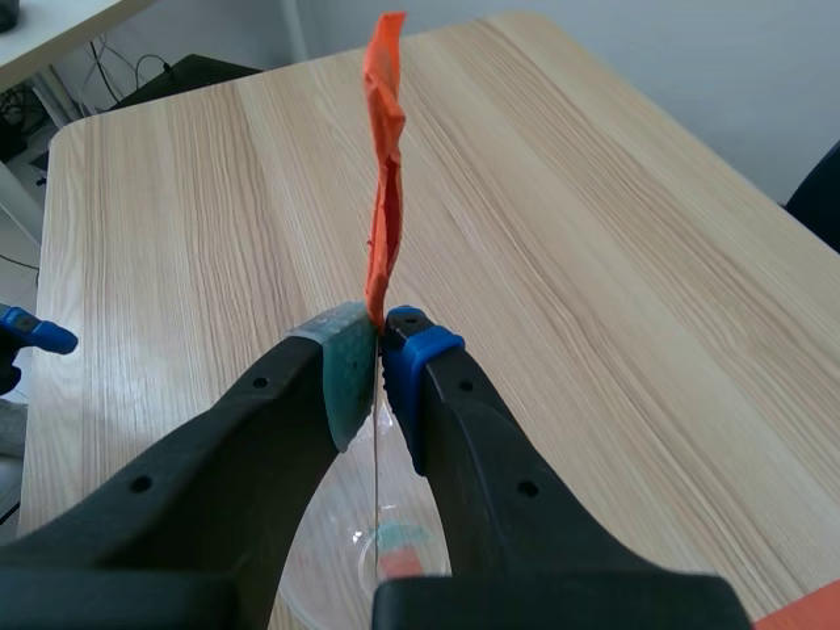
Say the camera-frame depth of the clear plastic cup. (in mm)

About 285 millimeters

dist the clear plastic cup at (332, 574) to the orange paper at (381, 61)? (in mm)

About 274 millimeters

